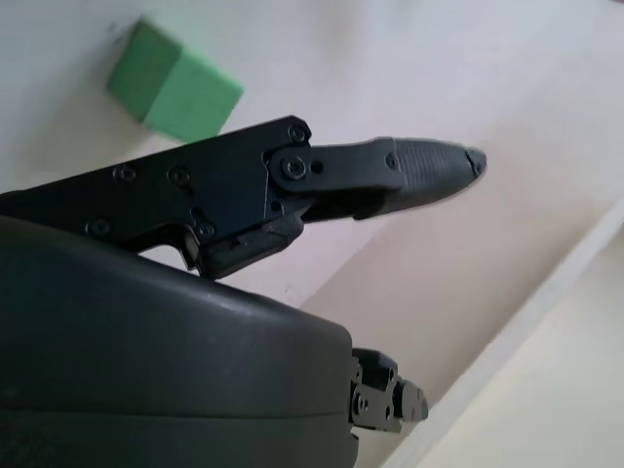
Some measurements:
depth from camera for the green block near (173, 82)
19.7 cm
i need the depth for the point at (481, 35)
48.6 cm
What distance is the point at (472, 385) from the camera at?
53.7 cm
